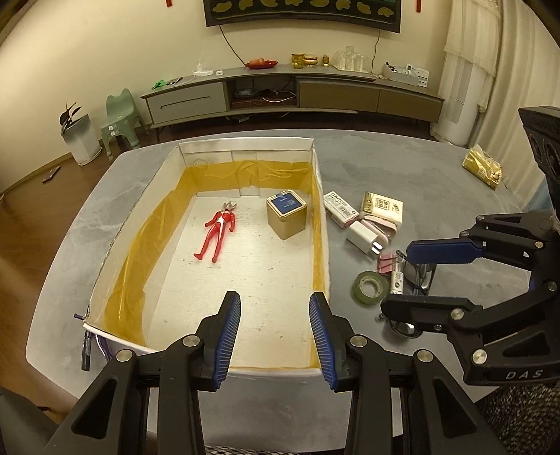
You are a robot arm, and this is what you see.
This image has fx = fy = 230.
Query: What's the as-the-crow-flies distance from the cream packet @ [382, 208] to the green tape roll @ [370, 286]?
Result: 13.9 cm
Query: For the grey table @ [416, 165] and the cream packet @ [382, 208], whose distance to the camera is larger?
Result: The grey table
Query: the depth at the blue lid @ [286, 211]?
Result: 32.2 cm
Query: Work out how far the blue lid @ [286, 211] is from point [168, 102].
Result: 157.1 cm
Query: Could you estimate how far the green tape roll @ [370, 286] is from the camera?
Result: 29.7 cm
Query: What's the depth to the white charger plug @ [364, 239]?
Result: 31.9 cm
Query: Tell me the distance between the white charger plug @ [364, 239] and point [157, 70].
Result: 200.9 cm
